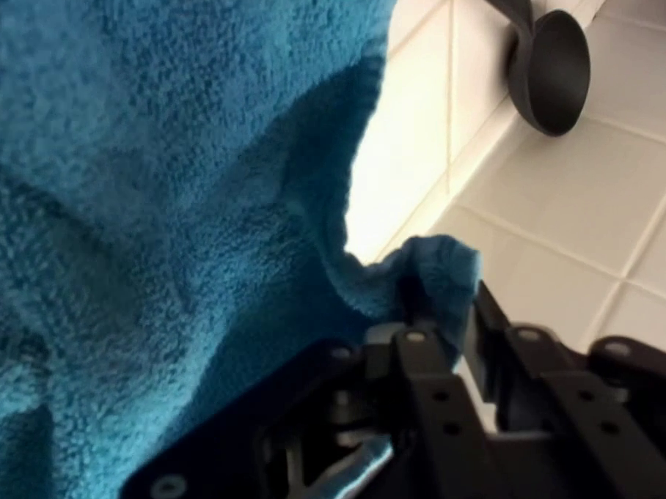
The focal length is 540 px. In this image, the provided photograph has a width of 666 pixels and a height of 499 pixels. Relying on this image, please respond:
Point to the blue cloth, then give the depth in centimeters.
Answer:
(130, 223), 12.8 centimeters

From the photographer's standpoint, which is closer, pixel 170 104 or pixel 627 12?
pixel 170 104

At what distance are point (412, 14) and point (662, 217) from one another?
0.206 m

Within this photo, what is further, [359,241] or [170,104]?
[359,241]

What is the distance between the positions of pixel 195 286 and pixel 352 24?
0.083 m

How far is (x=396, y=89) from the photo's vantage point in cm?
22.6

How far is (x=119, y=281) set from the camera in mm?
132

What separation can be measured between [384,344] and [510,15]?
0.138 metres

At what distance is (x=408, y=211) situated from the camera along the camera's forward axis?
296mm

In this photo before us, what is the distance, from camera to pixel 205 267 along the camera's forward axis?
14.9cm

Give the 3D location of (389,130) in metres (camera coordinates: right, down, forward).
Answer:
(0.025, -0.053, 0.237)

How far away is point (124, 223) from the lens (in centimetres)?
12.7

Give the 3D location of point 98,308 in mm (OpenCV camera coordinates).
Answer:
(-56, 14, 130)

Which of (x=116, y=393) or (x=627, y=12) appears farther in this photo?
(x=627, y=12)

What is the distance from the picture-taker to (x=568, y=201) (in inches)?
12.92

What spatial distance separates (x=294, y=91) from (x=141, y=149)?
1.72 inches

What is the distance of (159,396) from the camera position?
0.476ft

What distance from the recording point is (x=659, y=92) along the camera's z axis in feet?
1.187
